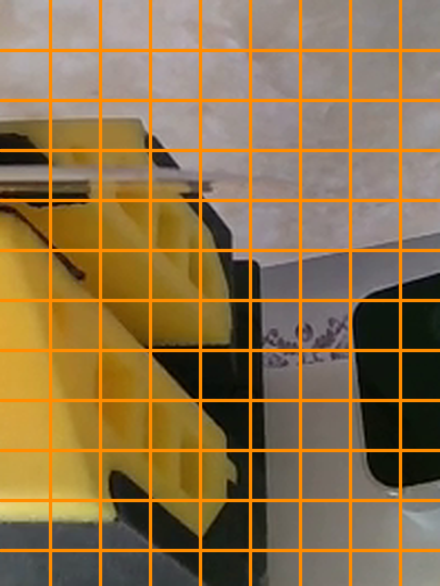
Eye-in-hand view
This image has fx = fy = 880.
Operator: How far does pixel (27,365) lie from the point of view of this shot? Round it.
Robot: 0.10 m
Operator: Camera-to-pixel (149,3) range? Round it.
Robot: 0.34 m
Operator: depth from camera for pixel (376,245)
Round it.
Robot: 0.70 m
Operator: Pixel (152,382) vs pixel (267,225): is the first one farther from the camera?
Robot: no
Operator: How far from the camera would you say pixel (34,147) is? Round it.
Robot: 0.11 m
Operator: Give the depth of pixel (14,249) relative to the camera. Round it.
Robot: 0.10 m
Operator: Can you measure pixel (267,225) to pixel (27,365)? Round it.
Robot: 0.49 m
